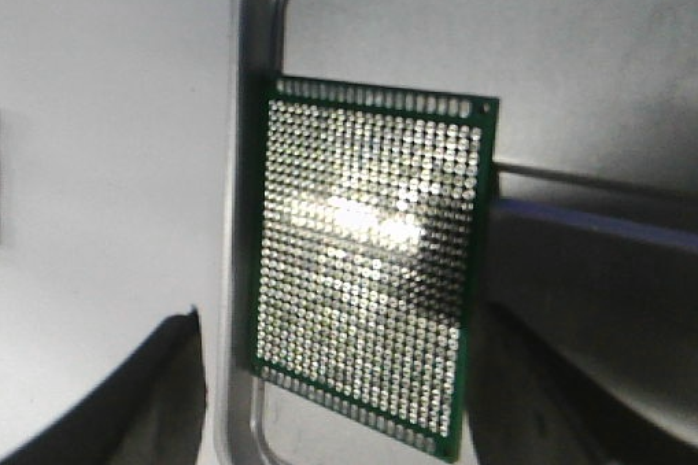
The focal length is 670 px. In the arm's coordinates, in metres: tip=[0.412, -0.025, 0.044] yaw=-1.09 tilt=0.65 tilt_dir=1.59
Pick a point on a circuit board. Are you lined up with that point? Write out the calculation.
Circuit board: pixel (366, 275)
Going straight down, the gripper lands at: (431, 308)
Error right in the image ~ -0.016 m
Error up in the image ~ 0.006 m
Image right, in the arm's axes = (cos(yaw), sin(yaw)) = (cos(-1.09), sin(-1.09)) = (0.462, -0.887)
Image up, in the arm's axes = (-sin(yaw), cos(yaw)) = (0.887, 0.462)
Move = error right * image right + error up * image up = -0.016 * (0.462, -0.887) + 0.006 * (0.887, 0.462) = (-0.002, 0.017) m
Target = tip + move = (0.412, -0.025) + (-0.002, 0.017) = (0.410, -0.008) m
Distance to move = sqrt((-0.002)**2 + 0.017**2) = 0.017 m
Lined up (within 0.02 m)? 0.017 < 0.02, so yes
